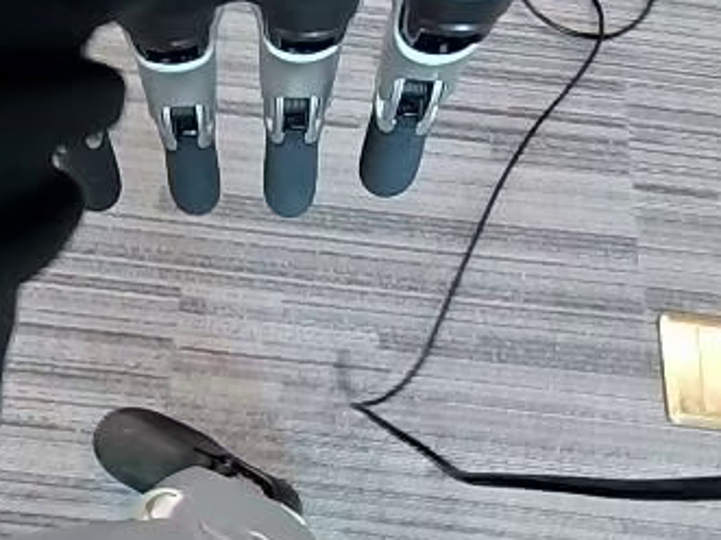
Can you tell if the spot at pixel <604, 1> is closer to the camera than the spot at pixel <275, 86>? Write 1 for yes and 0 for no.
0
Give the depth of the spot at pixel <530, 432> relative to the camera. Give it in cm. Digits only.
61.2
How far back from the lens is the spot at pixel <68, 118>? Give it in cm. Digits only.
5.7
